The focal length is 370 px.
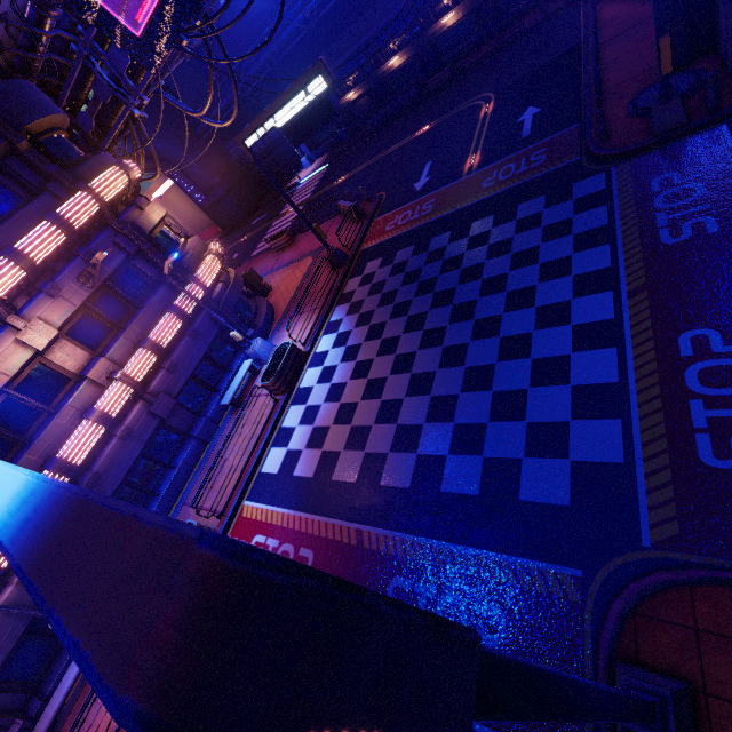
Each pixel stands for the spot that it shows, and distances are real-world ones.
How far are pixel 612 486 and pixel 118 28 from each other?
2147 centimetres

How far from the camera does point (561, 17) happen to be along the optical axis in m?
22.6

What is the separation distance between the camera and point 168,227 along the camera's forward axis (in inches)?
744

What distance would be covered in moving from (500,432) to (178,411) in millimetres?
13623

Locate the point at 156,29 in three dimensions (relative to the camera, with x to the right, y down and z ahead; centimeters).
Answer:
(-780, -1252, 1361)

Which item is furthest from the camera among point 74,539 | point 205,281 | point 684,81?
point 205,281

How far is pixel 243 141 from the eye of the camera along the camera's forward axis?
15430 mm

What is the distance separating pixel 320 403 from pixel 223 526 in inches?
208

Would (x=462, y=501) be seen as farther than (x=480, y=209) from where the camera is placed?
No

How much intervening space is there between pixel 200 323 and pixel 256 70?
30449 mm

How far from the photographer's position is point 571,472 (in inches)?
287

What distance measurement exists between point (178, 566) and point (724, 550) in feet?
25.7

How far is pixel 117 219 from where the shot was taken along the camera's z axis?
48.9 feet

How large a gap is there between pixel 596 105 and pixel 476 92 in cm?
1231

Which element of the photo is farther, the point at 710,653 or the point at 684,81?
the point at 684,81

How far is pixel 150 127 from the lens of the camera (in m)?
37.8

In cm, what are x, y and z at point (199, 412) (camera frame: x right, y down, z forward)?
(-769, 214, 1691)

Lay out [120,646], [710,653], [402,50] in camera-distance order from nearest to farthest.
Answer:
[120,646] → [710,653] → [402,50]

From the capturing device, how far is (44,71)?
17.6 metres

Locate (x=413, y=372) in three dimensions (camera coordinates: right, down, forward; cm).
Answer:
(152, 20, 1169)

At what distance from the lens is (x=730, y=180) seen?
29.7 ft

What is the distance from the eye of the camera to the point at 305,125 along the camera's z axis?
1405cm

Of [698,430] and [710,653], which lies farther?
[698,430]
